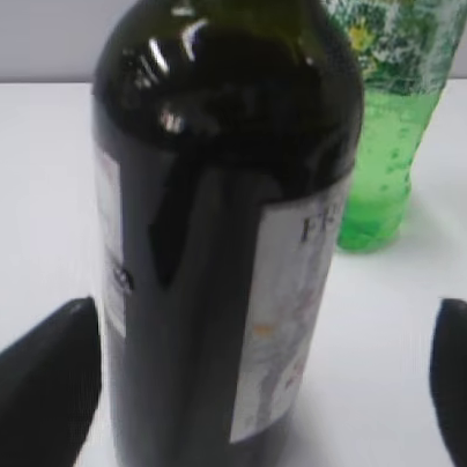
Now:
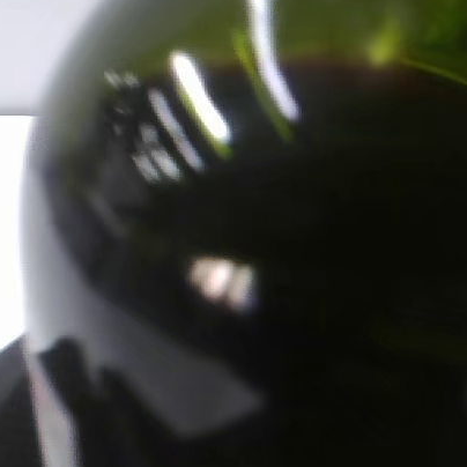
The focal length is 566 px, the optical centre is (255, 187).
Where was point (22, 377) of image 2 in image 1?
on the gripper
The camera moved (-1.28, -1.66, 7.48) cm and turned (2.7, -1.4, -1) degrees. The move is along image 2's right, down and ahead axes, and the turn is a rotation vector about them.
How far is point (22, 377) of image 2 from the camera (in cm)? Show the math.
In image 1: it moves with the camera, so can't triangulate
Estimated depth: about 8.7 cm
